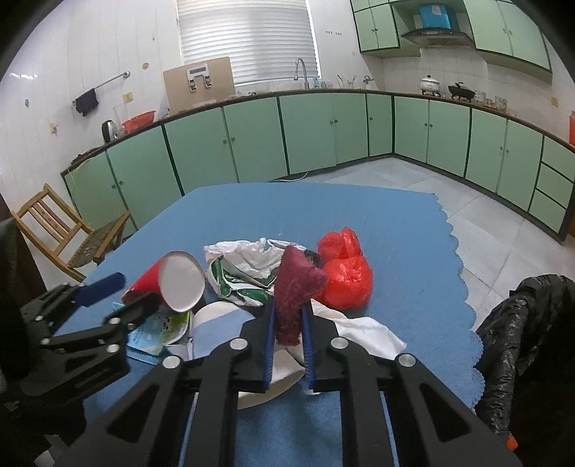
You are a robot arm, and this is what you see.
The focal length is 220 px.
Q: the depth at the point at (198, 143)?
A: 136.5 centimetres or so.
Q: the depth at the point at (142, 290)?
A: 15.3 centimetres or so.
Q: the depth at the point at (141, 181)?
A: 128.3 centimetres or so.
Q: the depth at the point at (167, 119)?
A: 116.5 centimetres or so.
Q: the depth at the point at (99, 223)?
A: 121.3 centimetres or so.
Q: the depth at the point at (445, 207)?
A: 124.7 centimetres or so.
